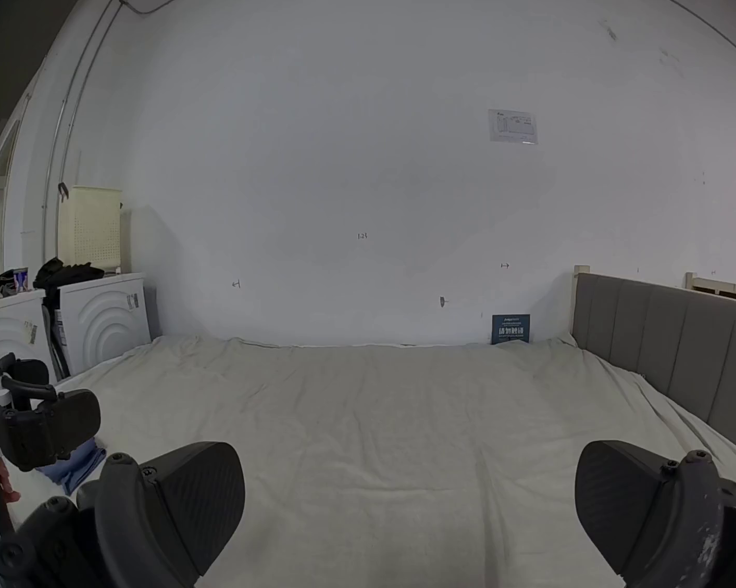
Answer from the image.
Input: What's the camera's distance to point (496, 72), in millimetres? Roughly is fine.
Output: Approx. 1039 mm.
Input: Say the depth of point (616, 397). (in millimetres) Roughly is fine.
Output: Approx. 530 mm.
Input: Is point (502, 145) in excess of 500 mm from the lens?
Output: Yep.
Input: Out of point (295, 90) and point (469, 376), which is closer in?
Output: Point (469, 376).
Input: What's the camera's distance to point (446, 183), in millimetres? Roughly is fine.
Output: Approx. 1160 mm.
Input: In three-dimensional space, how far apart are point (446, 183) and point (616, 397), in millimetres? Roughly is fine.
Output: Approx. 1010 mm.
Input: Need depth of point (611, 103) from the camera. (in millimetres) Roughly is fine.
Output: Approx. 938 mm.
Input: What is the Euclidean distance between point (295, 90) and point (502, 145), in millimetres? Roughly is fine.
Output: Approx. 1018 mm.
